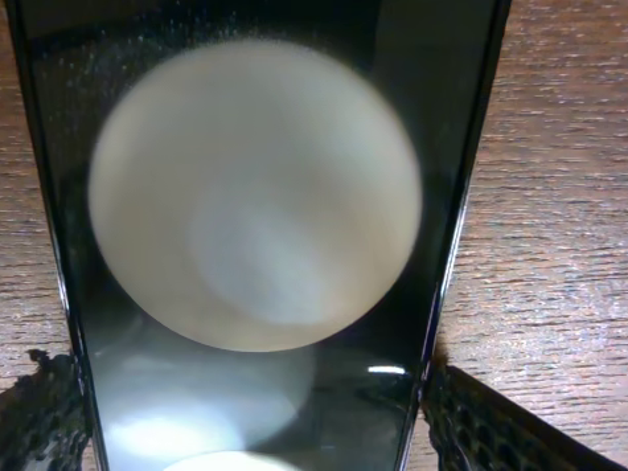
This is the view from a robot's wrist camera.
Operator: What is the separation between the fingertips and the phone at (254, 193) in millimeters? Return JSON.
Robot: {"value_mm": 46}
